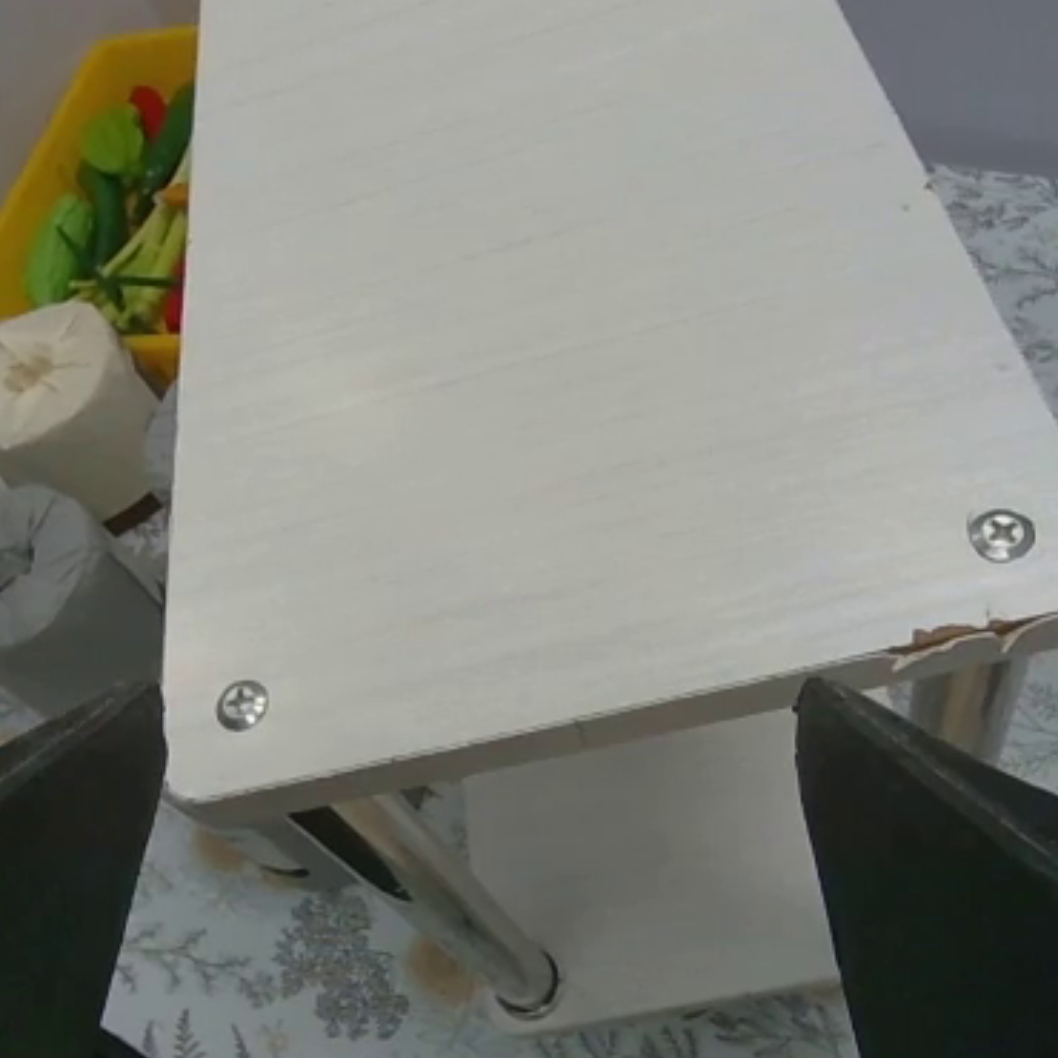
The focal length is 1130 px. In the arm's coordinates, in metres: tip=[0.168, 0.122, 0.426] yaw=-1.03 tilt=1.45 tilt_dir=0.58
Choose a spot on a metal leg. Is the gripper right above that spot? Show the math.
Metal leg: pixel (376, 836)
Going straight down, the gripper lands at: (579, 867)
Offset right in the image ≈ -0.068 m
Offset up in the image ≈ 0.038 m
Image right, in the arm's axes = (cos(yaw), sin(yaw)) = (cos(-1.03), sin(-1.03)) = (0.515, -0.857)
Image up, in the arm's axes = (-sin(yaw), cos(yaw)) = (0.857, 0.515)
Move = offset right × image right + offset up × image up = -0.068 × (0.515, -0.857) + 0.038 × (0.857, 0.515) = (-0.002, 0.078) m
New position = tip + move = (0.168, 0.122) + (-0.002, 0.078) = (0.166, 0.200) m
Distance to move = √((-0.002)² + 0.078²) = 0.078 m
Lined up (within 0.02 m)? 0.078 ≥ 0.02, so no
